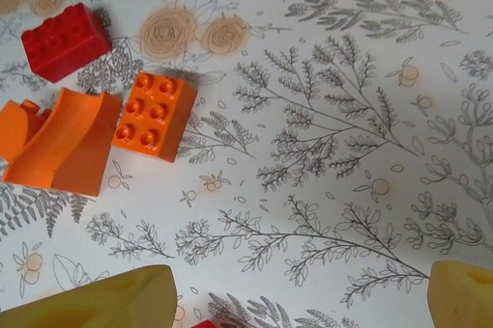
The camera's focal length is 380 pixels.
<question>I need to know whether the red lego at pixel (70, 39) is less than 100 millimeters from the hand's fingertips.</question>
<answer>No.</answer>
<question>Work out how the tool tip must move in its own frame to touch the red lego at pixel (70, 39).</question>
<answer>It's 148 millimeters left, 27 millimeters up and 179 millimeters forward.</answer>
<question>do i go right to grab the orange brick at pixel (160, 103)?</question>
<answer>No.</answer>
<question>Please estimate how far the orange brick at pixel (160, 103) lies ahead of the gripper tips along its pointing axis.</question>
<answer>I'd say 139 millimeters.</answer>
